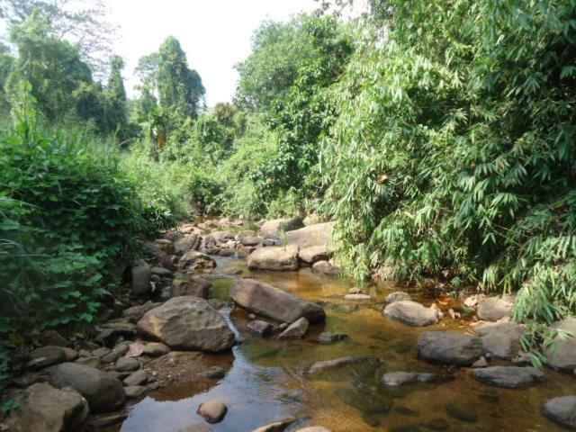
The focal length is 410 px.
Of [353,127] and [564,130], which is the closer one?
[564,130]

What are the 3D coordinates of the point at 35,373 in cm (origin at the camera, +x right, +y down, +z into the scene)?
(-195, 122, 313)

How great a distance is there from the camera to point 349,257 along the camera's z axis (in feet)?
22.5

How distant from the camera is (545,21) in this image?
381 centimetres

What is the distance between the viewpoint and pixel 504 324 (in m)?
4.45

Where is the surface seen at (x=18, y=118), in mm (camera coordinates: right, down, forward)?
(-3155, -1143, 4742)

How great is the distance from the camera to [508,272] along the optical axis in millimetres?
4941

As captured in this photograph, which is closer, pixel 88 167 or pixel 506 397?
pixel 506 397

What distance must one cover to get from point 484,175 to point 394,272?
2.34 meters

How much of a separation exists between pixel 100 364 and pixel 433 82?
205 inches

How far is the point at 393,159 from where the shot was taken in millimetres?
5840

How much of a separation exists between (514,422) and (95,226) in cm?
471

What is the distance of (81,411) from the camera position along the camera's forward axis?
284cm

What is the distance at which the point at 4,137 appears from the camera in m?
4.27

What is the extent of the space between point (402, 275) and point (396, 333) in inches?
67.7

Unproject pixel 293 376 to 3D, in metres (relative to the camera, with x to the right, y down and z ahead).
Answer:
(0.06, 1.53, 3.85)

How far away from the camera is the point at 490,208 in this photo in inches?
186

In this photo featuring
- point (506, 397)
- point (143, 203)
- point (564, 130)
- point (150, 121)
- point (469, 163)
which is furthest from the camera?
point (150, 121)

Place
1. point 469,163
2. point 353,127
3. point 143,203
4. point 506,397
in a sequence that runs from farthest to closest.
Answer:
point 143,203, point 353,127, point 469,163, point 506,397

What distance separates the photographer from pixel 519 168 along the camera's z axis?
4543mm

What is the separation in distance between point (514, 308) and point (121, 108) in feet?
85.5

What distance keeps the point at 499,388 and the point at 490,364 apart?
43 centimetres
